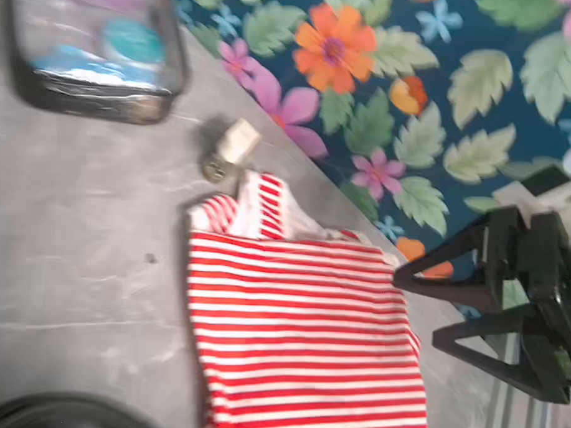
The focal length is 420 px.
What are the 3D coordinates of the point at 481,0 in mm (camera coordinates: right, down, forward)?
(158, -168, 395)

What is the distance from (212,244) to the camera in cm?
34.3

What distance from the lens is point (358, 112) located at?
0.482m

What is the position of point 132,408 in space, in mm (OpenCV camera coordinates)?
(-102, 120, 259)

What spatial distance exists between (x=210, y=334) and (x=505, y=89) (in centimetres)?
33.5

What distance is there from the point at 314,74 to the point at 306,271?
21.1 centimetres

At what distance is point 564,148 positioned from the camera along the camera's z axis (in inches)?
17.15

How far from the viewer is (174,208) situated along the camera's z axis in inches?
13.58

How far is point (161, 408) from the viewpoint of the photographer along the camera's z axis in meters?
0.270

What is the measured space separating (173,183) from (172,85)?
8.0 centimetres

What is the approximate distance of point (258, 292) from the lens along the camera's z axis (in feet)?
1.150

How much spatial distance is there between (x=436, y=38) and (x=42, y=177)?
14.36 inches

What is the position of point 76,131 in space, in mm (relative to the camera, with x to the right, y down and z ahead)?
(-174, -64, 323)

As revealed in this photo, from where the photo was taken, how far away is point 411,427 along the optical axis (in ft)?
1.279

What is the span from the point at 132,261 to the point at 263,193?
0.146m

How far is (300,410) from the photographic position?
32.9 centimetres

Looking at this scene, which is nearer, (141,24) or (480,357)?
(480,357)

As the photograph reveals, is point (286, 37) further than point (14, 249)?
Yes

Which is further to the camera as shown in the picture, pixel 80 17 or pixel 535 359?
pixel 80 17

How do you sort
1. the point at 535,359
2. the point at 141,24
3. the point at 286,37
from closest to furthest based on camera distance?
the point at 535,359, the point at 141,24, the point at 286,37

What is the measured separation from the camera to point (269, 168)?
43.3 cm

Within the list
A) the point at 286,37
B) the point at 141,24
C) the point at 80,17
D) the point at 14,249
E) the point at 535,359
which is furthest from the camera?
the point at 286,37

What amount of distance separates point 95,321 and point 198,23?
35.7 cm
